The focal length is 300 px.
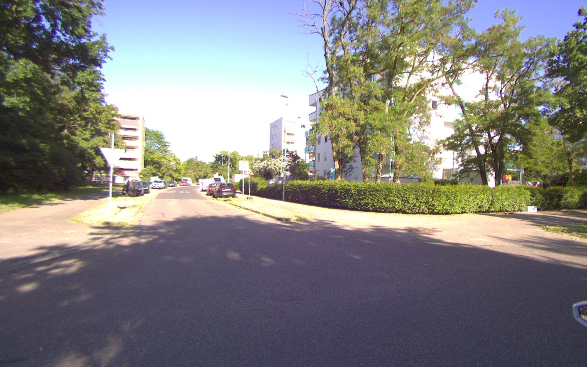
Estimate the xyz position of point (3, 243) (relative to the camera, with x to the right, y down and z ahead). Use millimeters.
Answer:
(-6859, 1306, 7065)

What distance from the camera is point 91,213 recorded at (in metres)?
12.2

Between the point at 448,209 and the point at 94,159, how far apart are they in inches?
1498

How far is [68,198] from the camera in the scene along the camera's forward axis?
62.5ft

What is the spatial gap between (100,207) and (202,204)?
596 centimetres

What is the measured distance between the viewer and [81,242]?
7.63 meters

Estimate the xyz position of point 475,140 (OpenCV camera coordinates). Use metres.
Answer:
(15.82, -3.78, 26.44)

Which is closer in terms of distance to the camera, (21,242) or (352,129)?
(21,242)

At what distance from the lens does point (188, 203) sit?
1978 centimetres

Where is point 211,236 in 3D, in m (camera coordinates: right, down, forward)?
(-2.40, 1.39, 8.52)

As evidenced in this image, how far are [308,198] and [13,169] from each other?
67.8 ft

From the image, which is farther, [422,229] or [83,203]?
[83,203]

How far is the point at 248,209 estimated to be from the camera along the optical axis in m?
18.1

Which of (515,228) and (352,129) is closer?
(515,228)

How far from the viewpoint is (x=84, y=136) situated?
124ft

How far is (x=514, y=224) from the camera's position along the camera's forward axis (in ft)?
41.3

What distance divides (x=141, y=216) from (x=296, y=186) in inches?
485

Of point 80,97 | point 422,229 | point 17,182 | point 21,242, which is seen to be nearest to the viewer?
point 21,242

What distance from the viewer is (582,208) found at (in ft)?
69.9

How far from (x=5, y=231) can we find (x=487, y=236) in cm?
1445

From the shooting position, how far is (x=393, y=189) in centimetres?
1577

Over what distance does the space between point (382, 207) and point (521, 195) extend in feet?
32.6

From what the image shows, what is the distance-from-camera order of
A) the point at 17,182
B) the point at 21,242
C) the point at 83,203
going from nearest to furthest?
the point at 21,242
the point at 83,203
the point at 17,182
